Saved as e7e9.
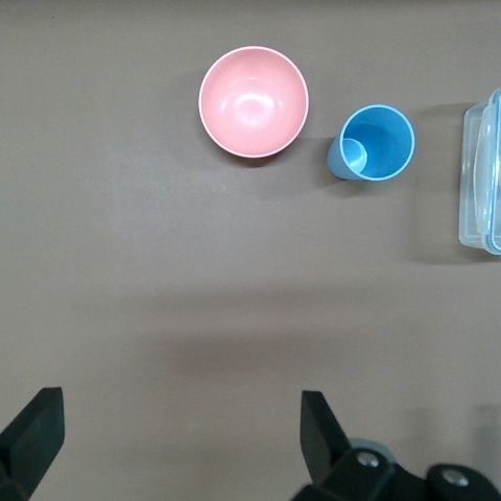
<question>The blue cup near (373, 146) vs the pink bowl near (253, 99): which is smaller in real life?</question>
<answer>The blue cup.</answer>
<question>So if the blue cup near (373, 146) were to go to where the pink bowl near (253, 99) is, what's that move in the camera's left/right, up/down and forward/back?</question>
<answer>Left by 155 mm, then up by 65 mm, then forward by 10 mm.</answer>
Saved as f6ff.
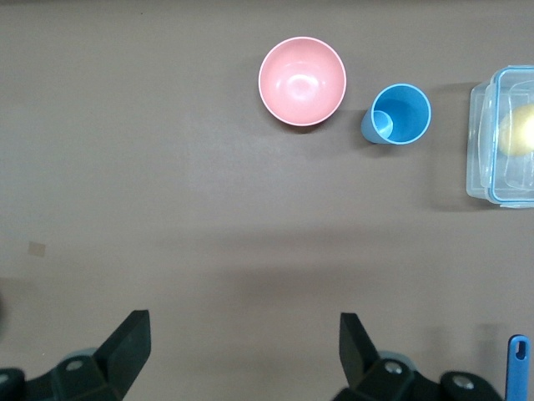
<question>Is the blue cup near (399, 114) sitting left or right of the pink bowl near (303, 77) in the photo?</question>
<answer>Right.</answer>
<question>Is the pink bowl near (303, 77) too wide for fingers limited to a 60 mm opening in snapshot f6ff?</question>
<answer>Yes.</answer>
